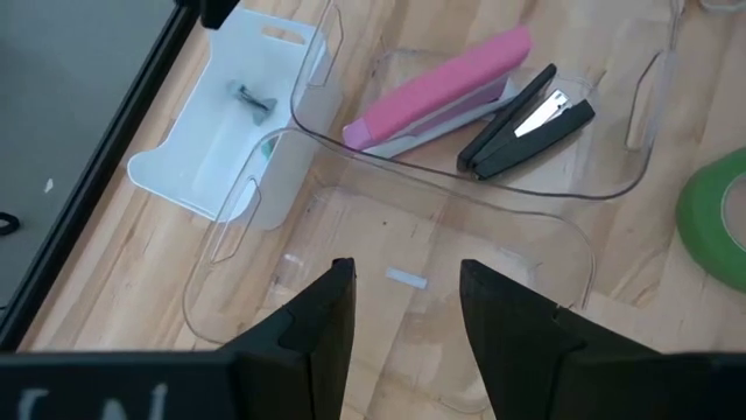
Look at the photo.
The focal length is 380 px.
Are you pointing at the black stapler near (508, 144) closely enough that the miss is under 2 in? No.
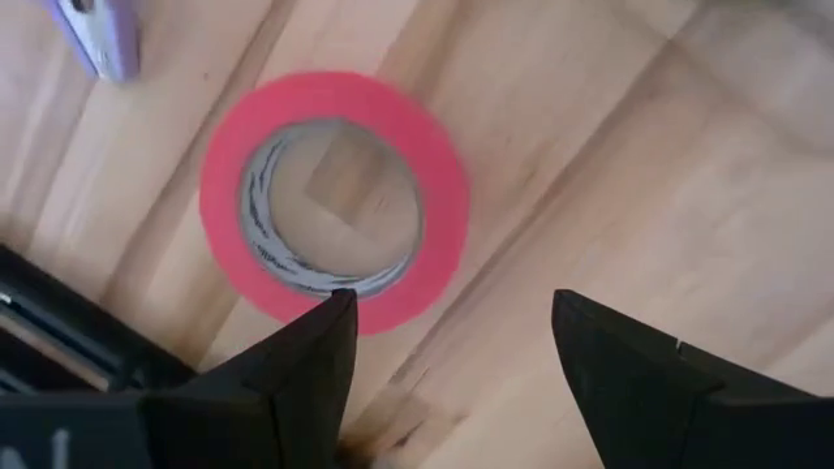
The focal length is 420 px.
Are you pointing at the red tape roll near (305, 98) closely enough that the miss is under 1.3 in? No.
